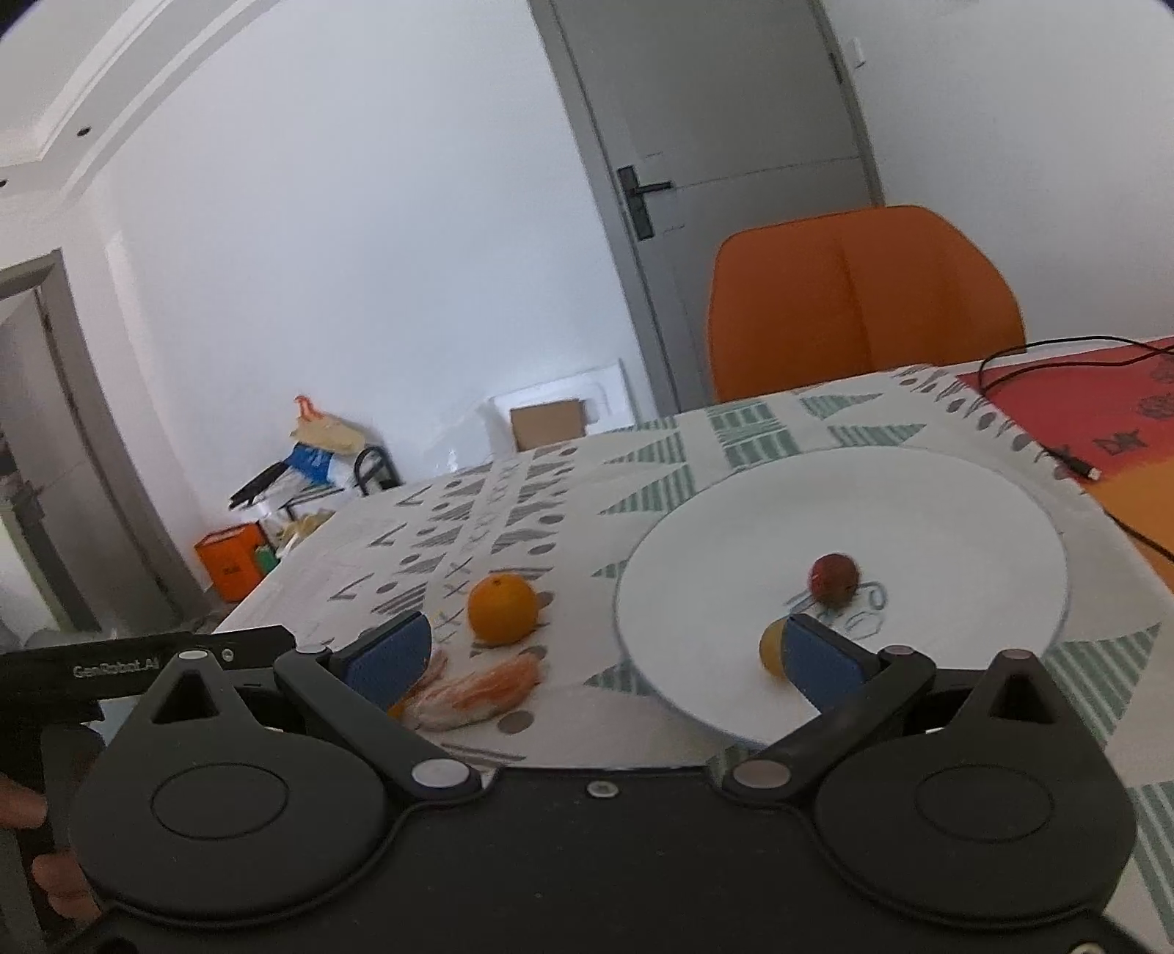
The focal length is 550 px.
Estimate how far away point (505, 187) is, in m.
1.53
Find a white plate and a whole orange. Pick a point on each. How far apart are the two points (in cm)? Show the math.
White plate: pixel (963, 568), depth ≈ 22.1 cm
Whole orange: pixel (503, 604), depth ≈ 29.5 cm
Difference across the image ≈ 23.0 cm
Depth difference = 29.5 - 22.1 = 7.4 cm
Straight-line distance = √(difference across the image² + depth difference²) = √(23.0² + 7.4²) = 24.2 cm
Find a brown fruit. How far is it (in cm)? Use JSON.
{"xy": [833, 581], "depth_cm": 23.7}
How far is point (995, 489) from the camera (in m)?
0.23
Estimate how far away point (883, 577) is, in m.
0.25
